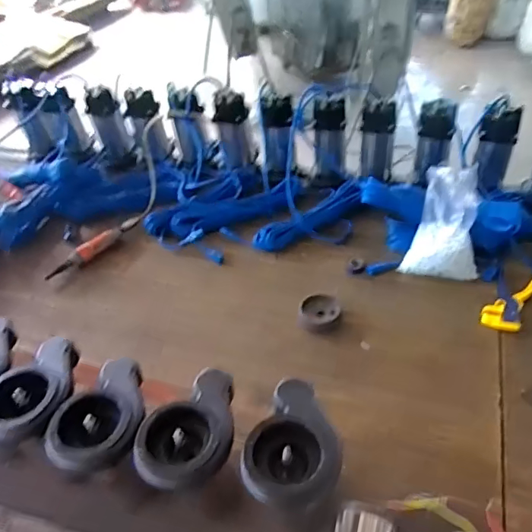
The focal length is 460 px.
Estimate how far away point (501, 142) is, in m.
1.087
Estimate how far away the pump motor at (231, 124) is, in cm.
131.8
